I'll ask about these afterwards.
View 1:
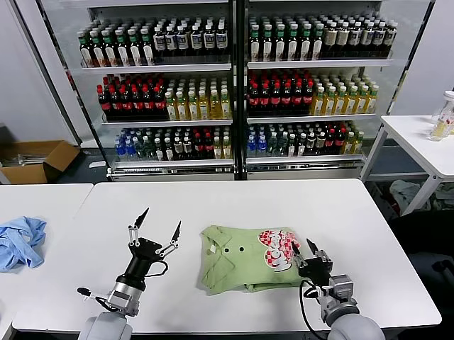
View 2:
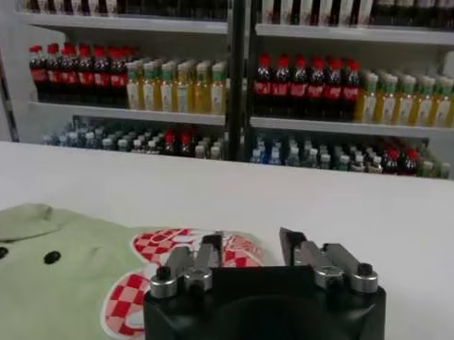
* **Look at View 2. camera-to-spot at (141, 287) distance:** 292 mm
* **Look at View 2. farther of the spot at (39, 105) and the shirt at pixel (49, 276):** the spot at (39, 105)
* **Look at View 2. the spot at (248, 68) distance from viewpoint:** 1226 mm
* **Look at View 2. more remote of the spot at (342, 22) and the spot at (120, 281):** the spot at (342, 22)
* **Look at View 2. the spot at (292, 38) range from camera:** 1382 mm
